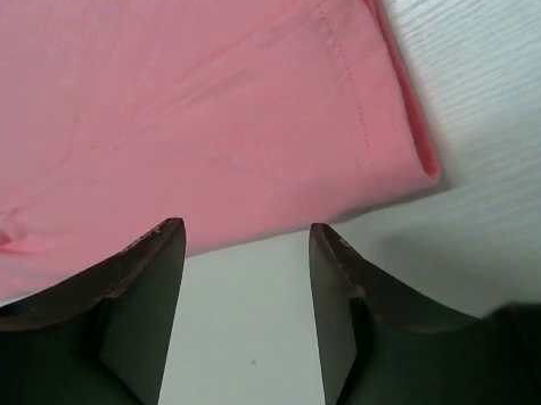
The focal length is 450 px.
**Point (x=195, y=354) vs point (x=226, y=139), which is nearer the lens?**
Point (x=226, y=139).

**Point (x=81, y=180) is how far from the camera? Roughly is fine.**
294 millimetres.

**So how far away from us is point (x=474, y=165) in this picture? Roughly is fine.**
155 millimetres.

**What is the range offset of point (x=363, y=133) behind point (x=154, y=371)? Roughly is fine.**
87 millimetres.

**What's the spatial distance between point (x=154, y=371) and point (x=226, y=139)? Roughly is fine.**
142 millimetres.

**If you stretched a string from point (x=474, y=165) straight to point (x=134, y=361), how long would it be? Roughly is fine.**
130 millimetres.

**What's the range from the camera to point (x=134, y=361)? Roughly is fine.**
74 millimetres.

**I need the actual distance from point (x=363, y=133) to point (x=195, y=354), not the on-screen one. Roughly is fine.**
173 millimetres.

